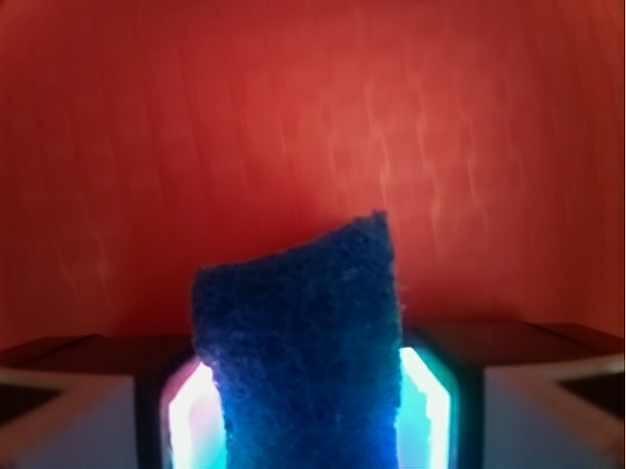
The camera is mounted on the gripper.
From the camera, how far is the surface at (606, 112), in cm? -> 6.7
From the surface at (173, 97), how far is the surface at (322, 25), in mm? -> 35
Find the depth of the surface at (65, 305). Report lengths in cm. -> 7.5
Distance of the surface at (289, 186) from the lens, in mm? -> 71
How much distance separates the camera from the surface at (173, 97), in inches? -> 2.7
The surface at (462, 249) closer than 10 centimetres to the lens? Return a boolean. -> true
